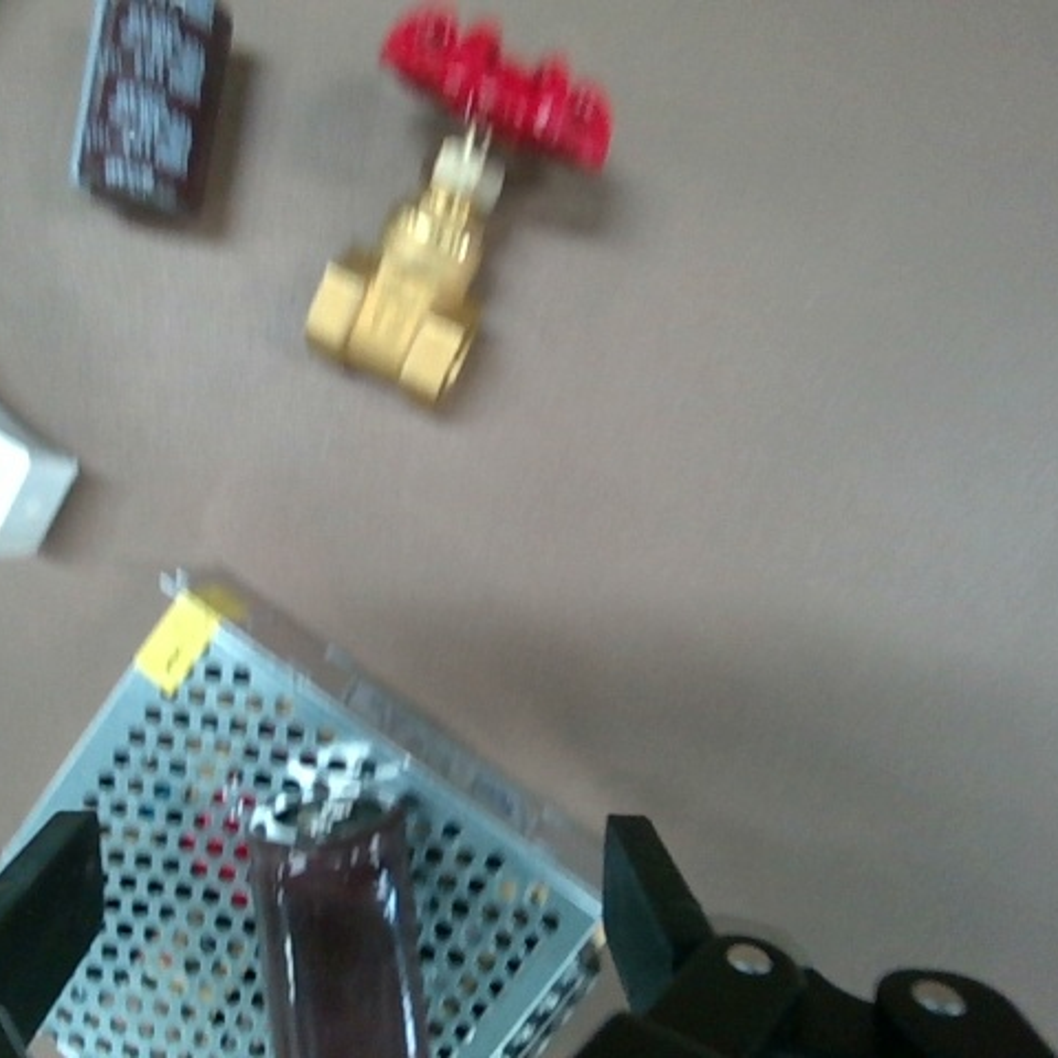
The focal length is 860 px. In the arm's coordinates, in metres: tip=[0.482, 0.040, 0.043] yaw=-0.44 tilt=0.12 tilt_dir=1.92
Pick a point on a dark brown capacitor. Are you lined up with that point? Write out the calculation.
Dark brown capacitor: at (338, 937)
Where the gripper would land: (352, 861)
Gap right in the picture: about -0.002 m
Gap up in the picture: about -0.011 m
Picture right, in the arm's axes = (cos(yaw), sin(yaw)) = (cos(-0.44), sin(-0.44)) = (0.905, -0.426)
Picture up, in the arm's axes = (-sin(yaw), cos(yaw)) = (0.426, 0.905)
Move = gap right * picture right + gap up * picture up = -0.002 * (0.905, -0.426) + (-0.011) * (0.426, 0.905) = (-0.006, -0.009) m
Goal = tip + move = (0.482, 0.040) + (-0.006, -0.009) = (0.476, 0.031) m
Length of the move = sqrt((-0.006)^2 + (-0.009)^2) = 0.011 m
Lined up (within 0.02 m)? 0.011 < 0.02, so yes
